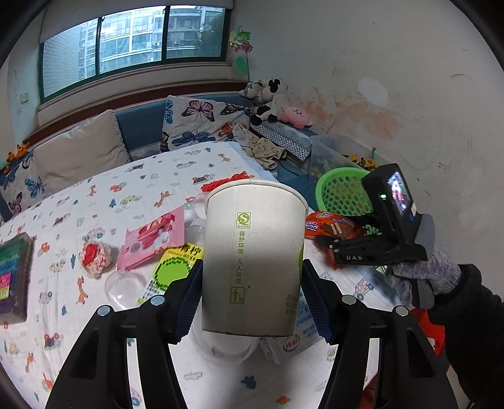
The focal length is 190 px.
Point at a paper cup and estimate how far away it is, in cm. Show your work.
Pixel: (254, 238)
Endpoints: (204, 253), (301, 262)
Span in pixels = sqrt((301 - 204)**2 + (262 - 253)**2) = 97 px
Real span ~ 5.3 cm
Depth = focal length * real span / span in pixels = 190 * 5.3 / 97 = 10.4 cm
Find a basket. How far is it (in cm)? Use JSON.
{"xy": [340, 193], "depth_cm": 49.6}
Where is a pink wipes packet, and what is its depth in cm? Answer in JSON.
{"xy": [149, 240], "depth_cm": 23.9}
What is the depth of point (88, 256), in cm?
20.1
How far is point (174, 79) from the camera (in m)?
1.406
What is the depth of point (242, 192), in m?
0.106
